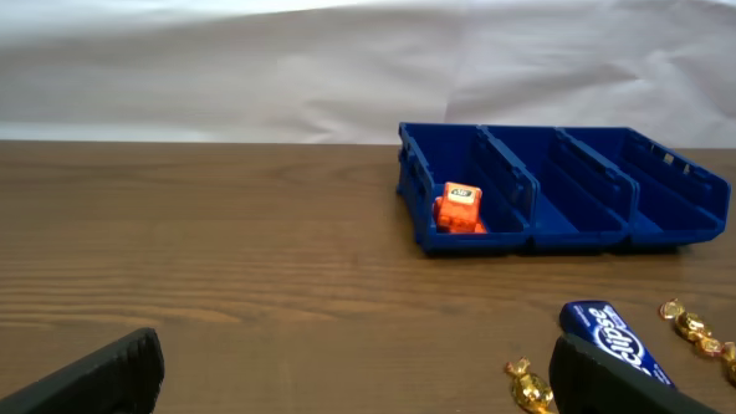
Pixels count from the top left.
Going straight from the spot at <487, 300> to the tray located at <581, 236> covers twelve centimetres.
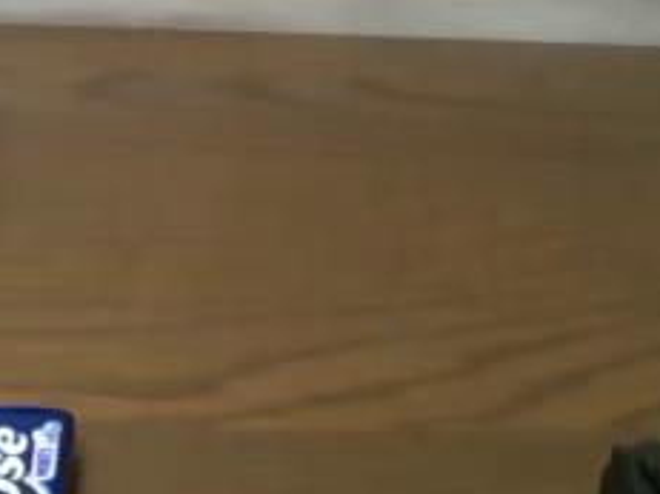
Going straight from the spot at <441, 469> to the spot at <541, 184> covers twenty-one centimetres.
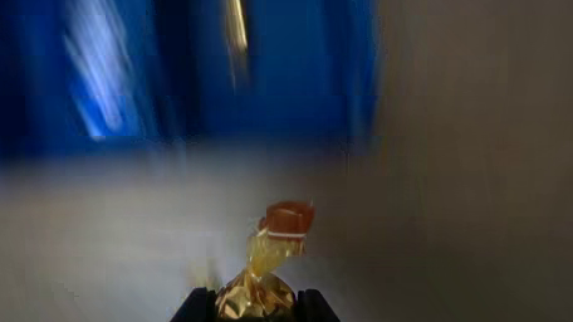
Going straight from the spot at <130, 210> to the spot at <372, 288> covers fifteen centimetres.
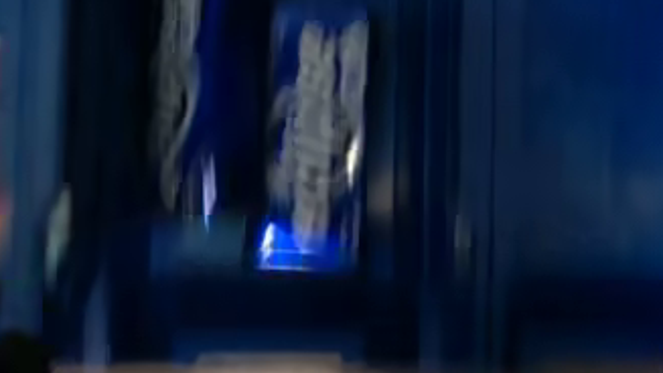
Going straight from the spot at <23, 167> to the spot at <232, 43> covers seven centimetres.
